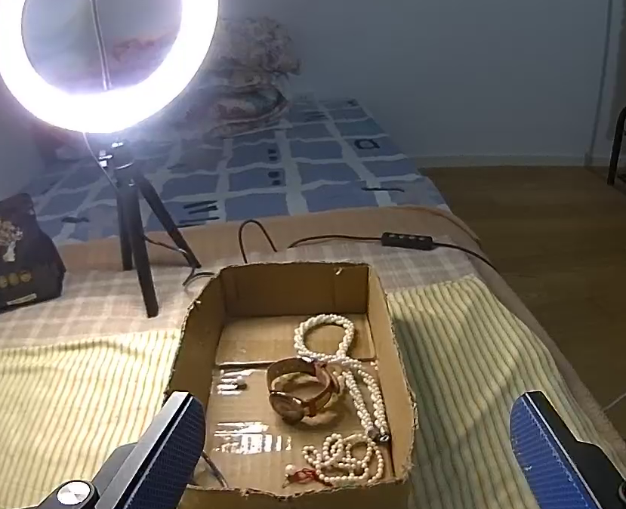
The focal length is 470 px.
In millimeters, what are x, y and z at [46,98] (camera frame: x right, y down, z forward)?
(-301, -175, 439)

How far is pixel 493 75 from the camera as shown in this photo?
1.70 metres

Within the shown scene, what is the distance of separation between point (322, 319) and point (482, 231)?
1.03 metres

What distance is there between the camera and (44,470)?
0.33 meters

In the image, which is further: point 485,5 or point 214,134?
point 485,5

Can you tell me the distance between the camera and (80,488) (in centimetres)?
7.4

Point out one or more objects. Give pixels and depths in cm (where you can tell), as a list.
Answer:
- long white bead necklace (326,334)
- coiled bead bracelet (349,462)
- brown watch (303,394)
- shallow cardboard box (390,496): 26.0 cm
- black tripod (134,232): 52.1 cm

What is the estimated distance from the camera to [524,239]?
1.30 m

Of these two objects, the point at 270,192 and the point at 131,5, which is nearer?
the point at 131,5

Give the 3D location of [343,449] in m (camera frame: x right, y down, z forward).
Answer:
(0.021, 0.148, 0.332)

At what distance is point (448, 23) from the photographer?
1581 mm

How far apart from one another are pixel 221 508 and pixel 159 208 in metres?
0.39

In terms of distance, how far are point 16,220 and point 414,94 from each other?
1.54m

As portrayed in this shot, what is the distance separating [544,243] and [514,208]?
25.1 centimetres

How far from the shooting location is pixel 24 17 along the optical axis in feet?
1.27

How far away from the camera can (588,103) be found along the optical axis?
1755 millimetres

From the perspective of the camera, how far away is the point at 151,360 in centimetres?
44.7
